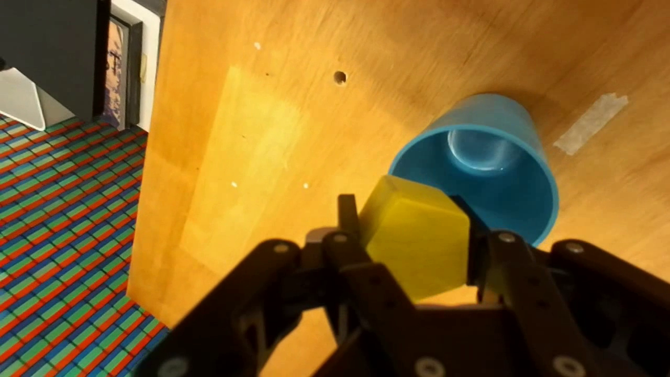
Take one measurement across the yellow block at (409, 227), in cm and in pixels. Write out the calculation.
Physical span ≈ 4.7 cm
Edges: (373, 189), (464, 284)
Span in the image = √((464 − 373)² + (284 − 189)²) = 132 px
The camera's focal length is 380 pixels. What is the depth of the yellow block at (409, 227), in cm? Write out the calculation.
Depth = focal length × physical span ÷ span in the image = 380 × 4.7 ÷ 132 = 13.5 cm
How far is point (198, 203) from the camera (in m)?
0.426
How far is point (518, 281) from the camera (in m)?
0.096
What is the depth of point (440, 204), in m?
0.136
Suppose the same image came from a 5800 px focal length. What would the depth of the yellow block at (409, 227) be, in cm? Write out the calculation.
Depth = focal length × physical span ÷ span in the image = 5800 × 4.7 ÷ 132 = 206.5 cm
